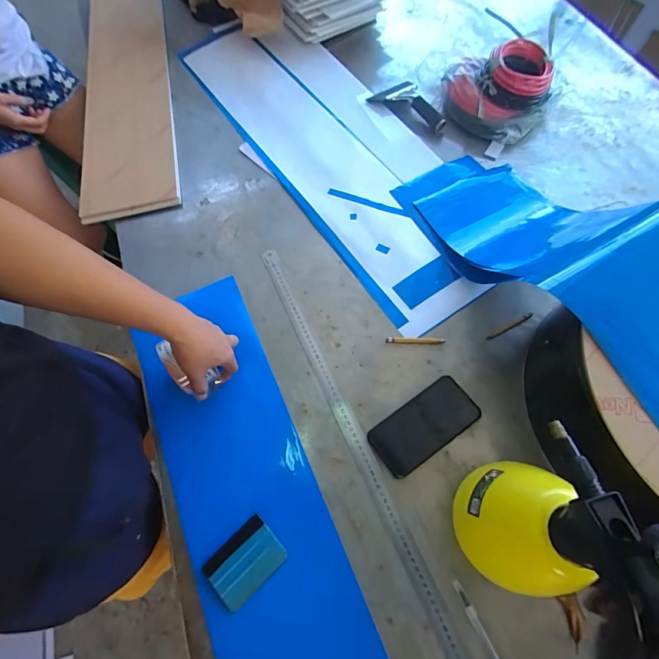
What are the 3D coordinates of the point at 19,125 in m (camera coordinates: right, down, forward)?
(-0.705, -0.463, 0.849)

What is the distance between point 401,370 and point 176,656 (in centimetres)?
113.3

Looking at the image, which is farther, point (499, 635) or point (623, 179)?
point (623, 179)

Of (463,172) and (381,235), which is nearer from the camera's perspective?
(381,235)

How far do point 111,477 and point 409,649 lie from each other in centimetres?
42.3

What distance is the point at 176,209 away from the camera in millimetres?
759

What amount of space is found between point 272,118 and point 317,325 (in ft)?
1.834

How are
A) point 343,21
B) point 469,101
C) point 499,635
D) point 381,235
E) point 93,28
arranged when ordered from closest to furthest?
point 499,635 < point 381,235 < point 469,101 < point 343,21 < point 93,28

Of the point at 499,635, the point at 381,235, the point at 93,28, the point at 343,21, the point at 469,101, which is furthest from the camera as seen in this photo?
the point at 93,28

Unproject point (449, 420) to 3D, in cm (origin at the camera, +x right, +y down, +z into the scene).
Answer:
(18.0, 13.7, 56.6)

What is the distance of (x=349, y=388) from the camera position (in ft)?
1.973

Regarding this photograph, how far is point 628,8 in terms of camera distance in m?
1.431

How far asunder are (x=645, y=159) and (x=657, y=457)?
661 mm

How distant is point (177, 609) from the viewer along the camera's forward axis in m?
1.124

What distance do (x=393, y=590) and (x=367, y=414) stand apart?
23.0 cm

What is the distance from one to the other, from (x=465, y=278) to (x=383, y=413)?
0.277 m

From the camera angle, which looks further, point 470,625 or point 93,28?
point 93,28

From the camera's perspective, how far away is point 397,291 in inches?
26.44

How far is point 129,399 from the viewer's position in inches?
22.65

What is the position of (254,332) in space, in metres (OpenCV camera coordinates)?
(-0.129, 0.005, 0.645)

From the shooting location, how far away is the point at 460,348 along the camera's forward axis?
62.1 centimetres

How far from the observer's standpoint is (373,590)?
19.18 inches

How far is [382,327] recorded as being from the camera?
0.636 metres
